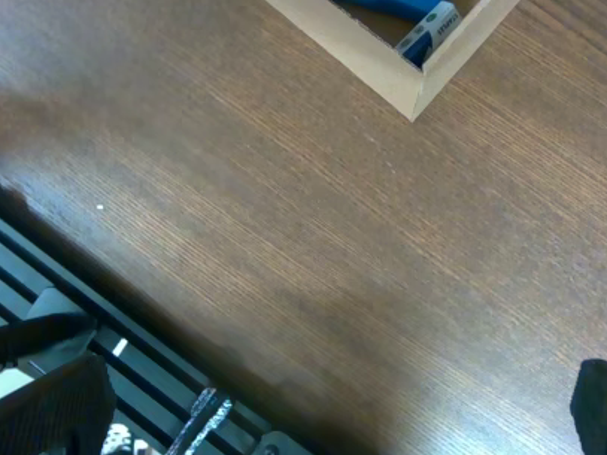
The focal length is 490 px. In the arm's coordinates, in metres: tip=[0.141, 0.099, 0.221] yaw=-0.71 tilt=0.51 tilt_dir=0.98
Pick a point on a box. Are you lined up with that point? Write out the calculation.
Box: at (360, 39)
Going straight down, the gripper lands at: (369, 278)
Error right in the image: about -0.004 m
Error up in the image: about 0.138 m
Image right, in the arm's axes = (cos(yaw), sin(yaw)) = (cos(-0.71), sin(-0.71)) = (0.758, -0.652)
Image up, in the arm's axes = (-sin(yaw), cos(yaw)) = (0.652, 0.758)
Move = error right * image right + error up * image up = -0.004 * (0.758, -0.652) + 0.138 * (0.652, 0.758) = (0.087, 0.107) m
New position = tip + move = (0.141, 0.099) + (0.087, 0.107) = (0.228, 0.206) m
Distance to move = sqrt(0.087^2 + 0.107^2) = 0.138 m
Lined up (within 0.02 m)? 0.138 >= 0.02, so no
